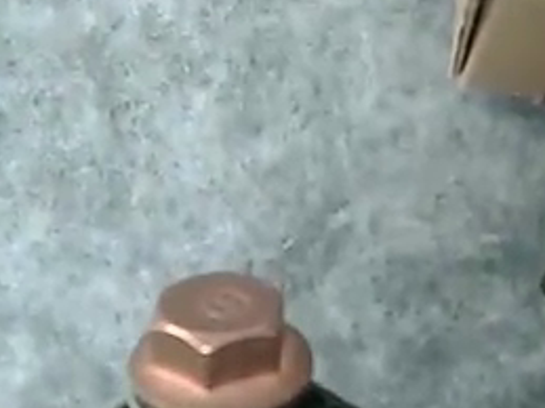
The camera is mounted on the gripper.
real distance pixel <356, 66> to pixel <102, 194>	5.4 cm
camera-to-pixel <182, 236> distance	17.9 cm
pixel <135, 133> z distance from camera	18.6 cm
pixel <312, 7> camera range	18.8 cm
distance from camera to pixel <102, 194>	18.3 cm
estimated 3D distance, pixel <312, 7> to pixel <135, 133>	4.2 cm
